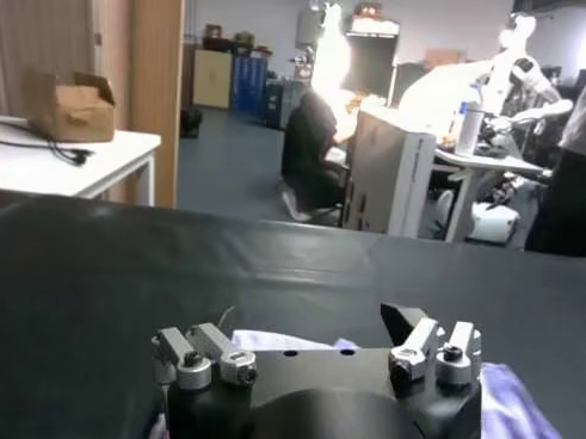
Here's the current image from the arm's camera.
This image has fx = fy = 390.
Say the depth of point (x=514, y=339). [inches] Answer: 16.5 in.
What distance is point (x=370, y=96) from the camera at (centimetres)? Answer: 229.9 cm.
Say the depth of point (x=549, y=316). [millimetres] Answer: 472 mm.
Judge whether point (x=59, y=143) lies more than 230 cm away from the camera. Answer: No.
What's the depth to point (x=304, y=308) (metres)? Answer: 0.428 m.
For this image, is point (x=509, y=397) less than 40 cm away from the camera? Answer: Yes.
